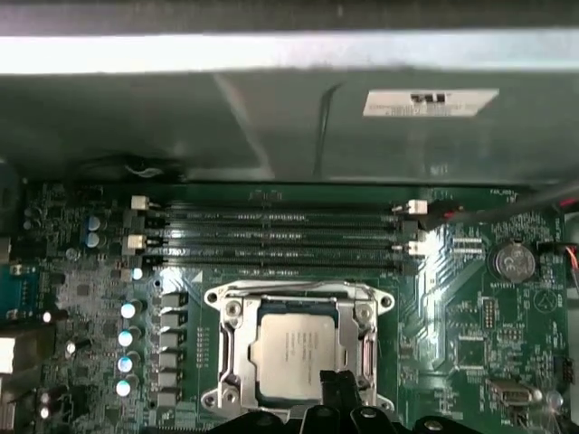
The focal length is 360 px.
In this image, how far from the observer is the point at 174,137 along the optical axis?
0.133 metres

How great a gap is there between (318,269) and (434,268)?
62mm

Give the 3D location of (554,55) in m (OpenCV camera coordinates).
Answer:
(0.037, -0.023, 0.050)

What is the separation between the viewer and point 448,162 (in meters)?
0.149

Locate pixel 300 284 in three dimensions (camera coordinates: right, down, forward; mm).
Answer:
(6, 34, 194)

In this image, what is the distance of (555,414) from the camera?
0.599ft

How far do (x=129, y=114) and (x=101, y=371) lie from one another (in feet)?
0.512

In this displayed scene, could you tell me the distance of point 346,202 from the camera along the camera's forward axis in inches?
7.73

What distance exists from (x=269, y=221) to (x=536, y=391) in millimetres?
159

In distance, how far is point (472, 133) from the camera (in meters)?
0.112

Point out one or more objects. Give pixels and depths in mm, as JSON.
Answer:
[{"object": "coin battery", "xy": [513, 261], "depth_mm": 185}, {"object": "cpu cover", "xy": [237, 349], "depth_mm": 190}, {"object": "case wall", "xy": [271, 126], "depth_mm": 112}]

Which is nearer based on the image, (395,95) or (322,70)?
(322,70)

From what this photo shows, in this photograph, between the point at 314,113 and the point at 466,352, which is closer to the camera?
the point at 314,113

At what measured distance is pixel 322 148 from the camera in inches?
5.34

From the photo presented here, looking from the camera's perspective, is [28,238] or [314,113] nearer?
[314,113]

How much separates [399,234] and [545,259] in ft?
0.263

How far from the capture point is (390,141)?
124mm

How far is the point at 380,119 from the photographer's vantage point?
103 mm
